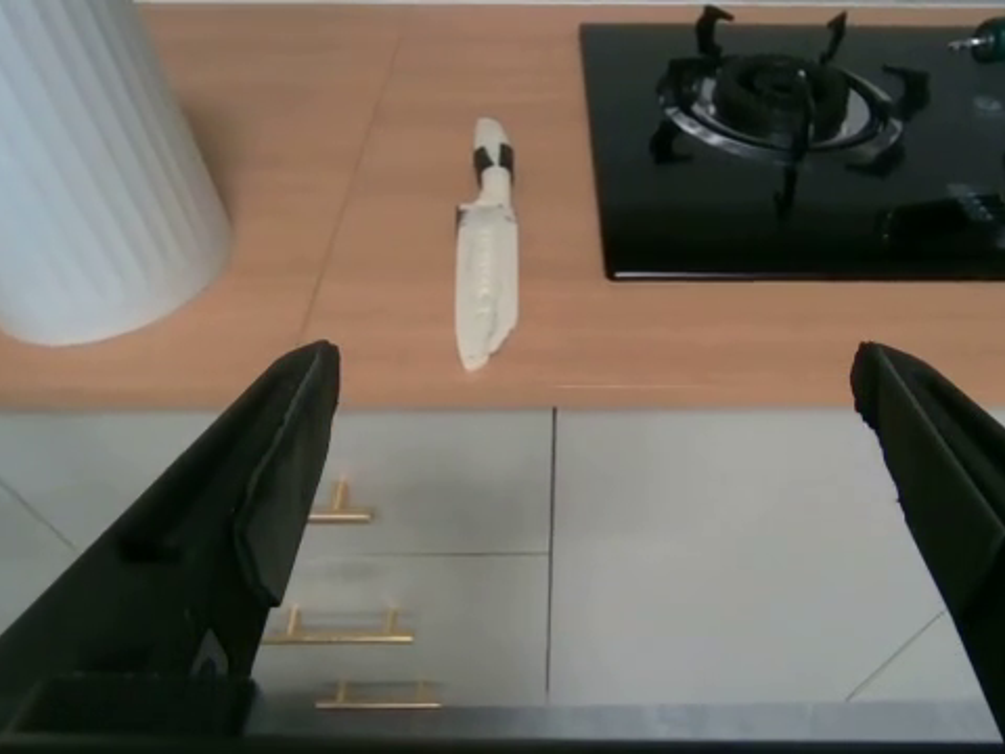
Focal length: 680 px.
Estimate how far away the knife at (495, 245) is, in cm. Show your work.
Actual size ≈ 4.3 cm
Opposite edges: (457, 245), (518, 245)
Size in pixels = 518 − 457 = 61 px
Depth = focal length × actual size ÷ size in pixels = 680 × 4.3 ÷ 61 = 47.9 cm
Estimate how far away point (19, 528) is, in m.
0.577
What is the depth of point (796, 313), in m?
0.473
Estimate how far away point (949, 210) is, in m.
0.546
